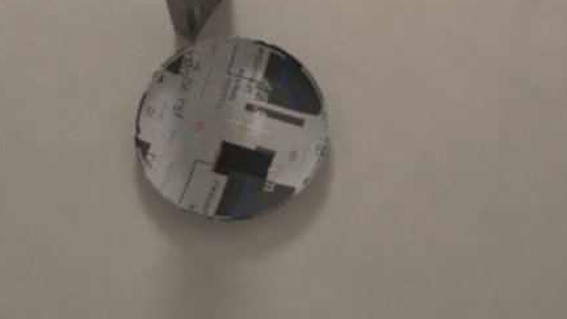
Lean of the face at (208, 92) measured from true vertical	90°
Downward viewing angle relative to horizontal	74°
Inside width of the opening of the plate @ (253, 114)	18 centimeters
